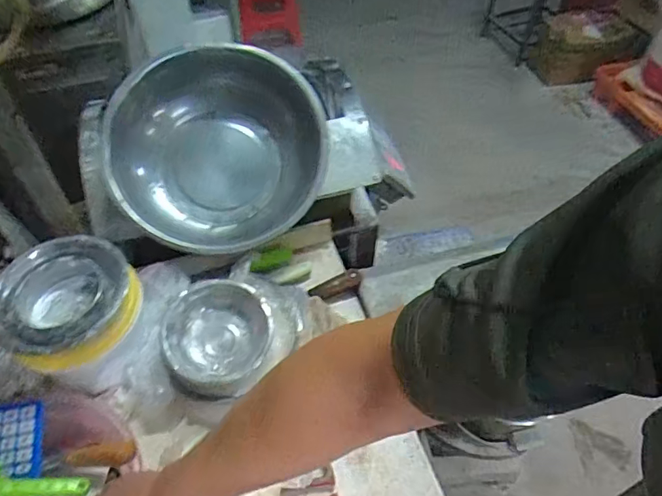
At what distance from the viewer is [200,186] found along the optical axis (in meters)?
0.928

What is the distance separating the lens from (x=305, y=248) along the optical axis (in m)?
0.952

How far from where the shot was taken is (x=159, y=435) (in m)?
0.671

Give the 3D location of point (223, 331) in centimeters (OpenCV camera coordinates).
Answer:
(-16.8, 13.1, 76.8)

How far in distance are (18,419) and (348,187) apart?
68.6 centimetres

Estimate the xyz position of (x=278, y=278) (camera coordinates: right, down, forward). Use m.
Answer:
(-0.091, 0.052, 0.851)

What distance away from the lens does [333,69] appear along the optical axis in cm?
115.4

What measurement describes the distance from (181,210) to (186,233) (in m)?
0.051

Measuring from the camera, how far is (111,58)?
3.823 ft

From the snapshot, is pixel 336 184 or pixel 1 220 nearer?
pixel 336 184

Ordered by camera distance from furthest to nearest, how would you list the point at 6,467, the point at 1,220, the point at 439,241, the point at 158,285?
the point at 439,241 → the point at 1,220 → the point at 158,285 → the point at 6,467

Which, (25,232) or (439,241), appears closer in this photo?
(25,232)

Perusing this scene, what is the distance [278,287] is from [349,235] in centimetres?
34.0

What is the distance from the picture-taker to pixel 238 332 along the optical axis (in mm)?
770

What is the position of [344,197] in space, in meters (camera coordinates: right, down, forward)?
(0.026, -0.106, 1.051)

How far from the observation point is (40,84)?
116.1cm

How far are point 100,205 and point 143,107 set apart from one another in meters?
0.201

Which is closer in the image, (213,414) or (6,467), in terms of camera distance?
(6,467)

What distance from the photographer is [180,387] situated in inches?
27.89

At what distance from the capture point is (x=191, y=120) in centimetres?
93.6

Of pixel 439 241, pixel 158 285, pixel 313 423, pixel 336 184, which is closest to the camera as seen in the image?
pixel 313 423

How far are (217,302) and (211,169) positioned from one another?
294 mm

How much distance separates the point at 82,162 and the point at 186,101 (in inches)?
9.33
